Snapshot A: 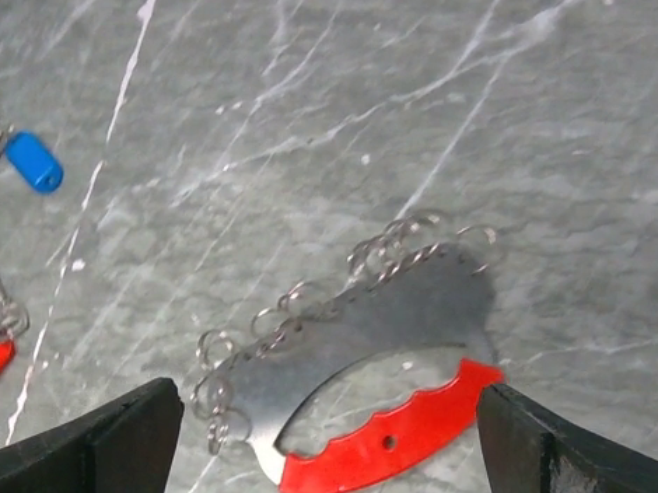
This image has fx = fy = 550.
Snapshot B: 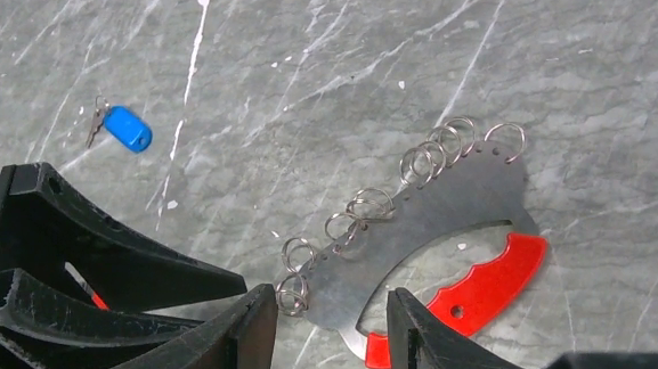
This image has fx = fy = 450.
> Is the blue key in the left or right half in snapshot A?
Left.
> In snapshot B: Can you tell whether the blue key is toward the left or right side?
Left.
